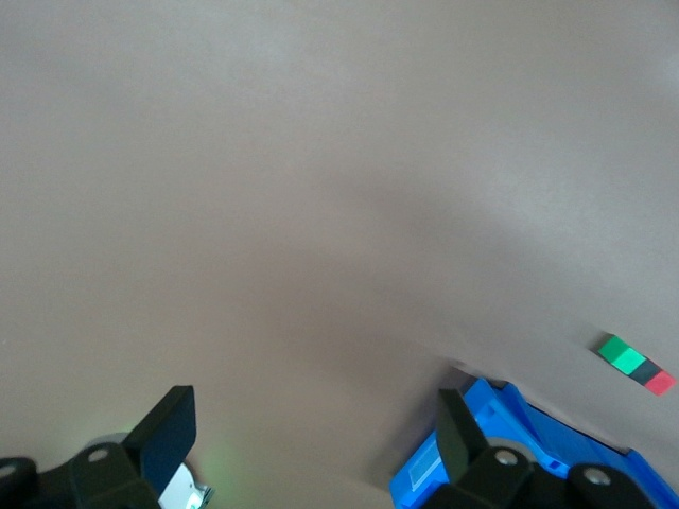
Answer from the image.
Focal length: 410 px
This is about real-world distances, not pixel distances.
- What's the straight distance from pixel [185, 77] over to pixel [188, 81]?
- Approx. 0.5 cm.
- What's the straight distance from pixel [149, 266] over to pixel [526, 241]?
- Approx. 52.0 cm.
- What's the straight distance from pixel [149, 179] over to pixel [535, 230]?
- Approx. 51.3 cm.
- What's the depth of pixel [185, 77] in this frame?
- Approx. 48.9 cm.
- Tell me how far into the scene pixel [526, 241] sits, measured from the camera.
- Approx. 55.4 cm.
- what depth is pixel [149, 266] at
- Approx. 57.0 cm.
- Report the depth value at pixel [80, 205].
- Approx. 54.1 cm.
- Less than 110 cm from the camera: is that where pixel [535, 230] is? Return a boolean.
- True
